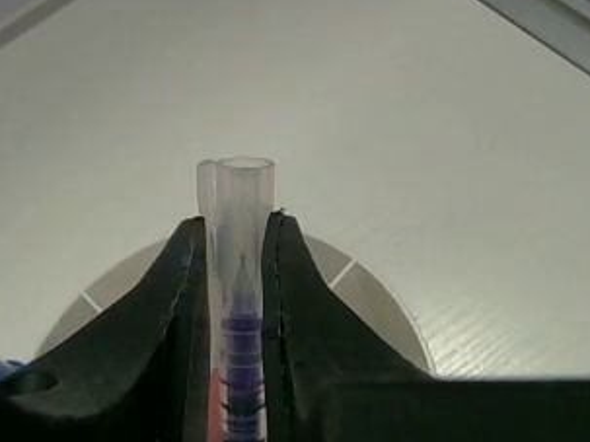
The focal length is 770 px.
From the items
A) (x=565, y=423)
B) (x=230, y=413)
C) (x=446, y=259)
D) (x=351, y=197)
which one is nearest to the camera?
(x=565, y=423)

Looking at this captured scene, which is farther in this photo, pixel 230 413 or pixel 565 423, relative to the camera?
pixel 230 413

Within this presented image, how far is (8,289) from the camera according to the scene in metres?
0.410

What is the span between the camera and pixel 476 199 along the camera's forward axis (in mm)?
377

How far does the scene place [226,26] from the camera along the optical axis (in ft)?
1.564

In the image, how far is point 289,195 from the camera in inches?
15.81

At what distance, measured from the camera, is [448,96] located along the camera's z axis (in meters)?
0.412

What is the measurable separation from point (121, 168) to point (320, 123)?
0.116 metres

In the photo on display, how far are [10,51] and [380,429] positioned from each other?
0.528 metres

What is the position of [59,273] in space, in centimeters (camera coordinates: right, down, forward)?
(-12.5, 2.7, 40.8)

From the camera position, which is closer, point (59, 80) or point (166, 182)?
point (166, 182)

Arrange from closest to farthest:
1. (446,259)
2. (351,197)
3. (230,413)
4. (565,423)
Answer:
(565,423), (230,413), (446,259), (351,197)

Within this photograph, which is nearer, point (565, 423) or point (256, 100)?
point (565, 423)

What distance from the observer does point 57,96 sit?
478mm

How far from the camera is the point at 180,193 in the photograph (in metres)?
0.418

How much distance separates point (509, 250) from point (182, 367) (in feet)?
0.961

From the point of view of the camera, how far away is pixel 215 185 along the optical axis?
15.1 centimetres

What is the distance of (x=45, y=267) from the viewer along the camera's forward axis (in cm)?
41.2

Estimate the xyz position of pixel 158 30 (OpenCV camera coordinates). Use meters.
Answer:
(-0.089, -0.124, 0.488)

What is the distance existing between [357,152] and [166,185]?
0.106 meters

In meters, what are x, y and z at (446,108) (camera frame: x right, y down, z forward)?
(0.080, -0.060, 0.409)

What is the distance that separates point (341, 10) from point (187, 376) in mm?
395

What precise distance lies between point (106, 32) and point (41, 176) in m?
0.114
